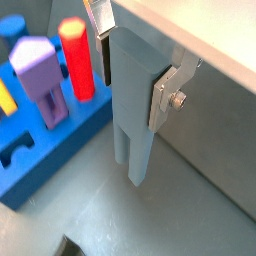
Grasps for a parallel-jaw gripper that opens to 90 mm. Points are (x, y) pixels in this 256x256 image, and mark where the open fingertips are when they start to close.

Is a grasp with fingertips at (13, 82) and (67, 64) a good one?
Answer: Yes

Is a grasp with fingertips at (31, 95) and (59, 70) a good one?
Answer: No

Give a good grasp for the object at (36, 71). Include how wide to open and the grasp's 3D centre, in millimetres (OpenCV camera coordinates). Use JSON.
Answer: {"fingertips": [[16, 83], [62, 64]], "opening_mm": 67, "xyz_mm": [-126, -61, 231]}

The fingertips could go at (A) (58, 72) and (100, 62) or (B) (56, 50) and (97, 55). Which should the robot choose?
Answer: B

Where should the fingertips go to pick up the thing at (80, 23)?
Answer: [[56, 56], [95, 47]]

